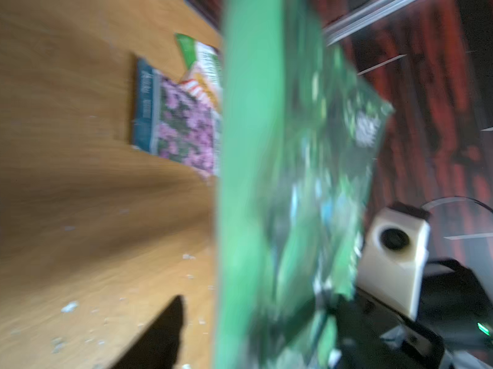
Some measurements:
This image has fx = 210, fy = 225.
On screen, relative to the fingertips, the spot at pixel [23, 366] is lower.
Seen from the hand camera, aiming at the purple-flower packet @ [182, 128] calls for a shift up.
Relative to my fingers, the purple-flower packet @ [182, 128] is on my left.
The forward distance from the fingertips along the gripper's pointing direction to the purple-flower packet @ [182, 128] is 0.232 m.
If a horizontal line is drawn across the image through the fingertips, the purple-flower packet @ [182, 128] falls above it.
